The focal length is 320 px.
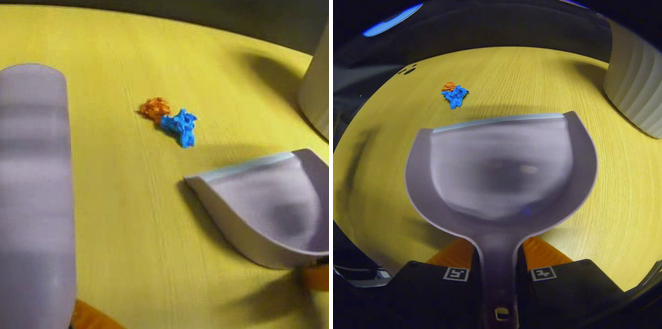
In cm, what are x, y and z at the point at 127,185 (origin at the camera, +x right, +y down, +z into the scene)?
(-3.5, 2.3, 30.2)

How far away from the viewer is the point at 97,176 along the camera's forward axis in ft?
0.970

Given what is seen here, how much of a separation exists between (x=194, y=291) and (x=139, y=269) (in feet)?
0.182

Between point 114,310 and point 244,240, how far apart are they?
13.5cm

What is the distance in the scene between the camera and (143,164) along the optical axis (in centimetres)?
32.5

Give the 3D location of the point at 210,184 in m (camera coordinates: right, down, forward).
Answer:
(0.049, 0.023, 0.332)

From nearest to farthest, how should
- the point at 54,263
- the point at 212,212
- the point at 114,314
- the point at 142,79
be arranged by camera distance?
the point at 54,263, the point at 114,314, the point at 212,212, the point at 142,79

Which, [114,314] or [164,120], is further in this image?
[164,120]

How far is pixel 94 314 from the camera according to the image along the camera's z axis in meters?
0.116

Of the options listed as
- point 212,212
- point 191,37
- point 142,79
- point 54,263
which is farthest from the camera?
point 191,37

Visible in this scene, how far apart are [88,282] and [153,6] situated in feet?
1.897

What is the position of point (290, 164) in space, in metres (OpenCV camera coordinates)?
(0.174, 0.002, 0.403)

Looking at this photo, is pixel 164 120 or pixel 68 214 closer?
pixel 68 214

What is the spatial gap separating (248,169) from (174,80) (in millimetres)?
186

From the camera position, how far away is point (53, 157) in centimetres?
11.3

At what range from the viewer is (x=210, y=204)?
1.003ft

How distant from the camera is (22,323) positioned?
0.278 ft

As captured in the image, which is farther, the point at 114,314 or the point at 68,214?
the point at 114,314

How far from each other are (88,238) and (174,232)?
0.080m

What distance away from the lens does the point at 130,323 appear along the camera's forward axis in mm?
218

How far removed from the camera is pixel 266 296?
275mm

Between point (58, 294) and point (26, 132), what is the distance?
0.070 meters

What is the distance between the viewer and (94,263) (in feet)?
0.786
